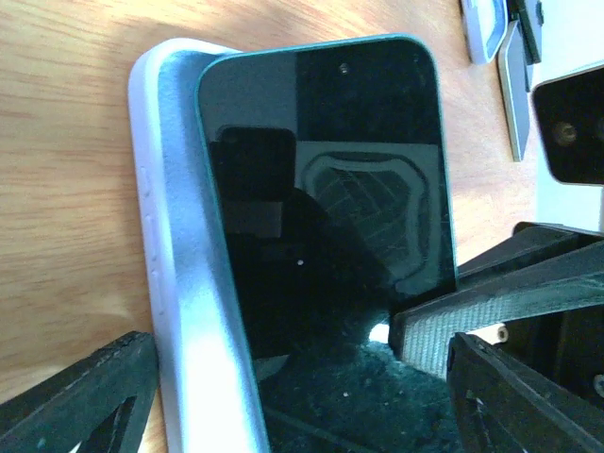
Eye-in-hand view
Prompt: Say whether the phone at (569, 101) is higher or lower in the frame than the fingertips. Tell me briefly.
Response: The phone at (569, 101) is higher in the frame.

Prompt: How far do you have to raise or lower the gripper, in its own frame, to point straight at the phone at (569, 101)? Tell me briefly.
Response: Move the gripper 5.4 centimetres up.

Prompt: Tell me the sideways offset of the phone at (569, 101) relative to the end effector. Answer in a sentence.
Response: Compared with the fingertips, the phone at (569, 101) sits off to the side by 9.7 centimetres right.

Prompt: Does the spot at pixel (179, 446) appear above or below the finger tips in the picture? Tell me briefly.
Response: The spot at pixel (179, 446) appears below the finger tips in the picture.

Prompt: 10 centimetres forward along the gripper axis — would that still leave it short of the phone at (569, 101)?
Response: No.

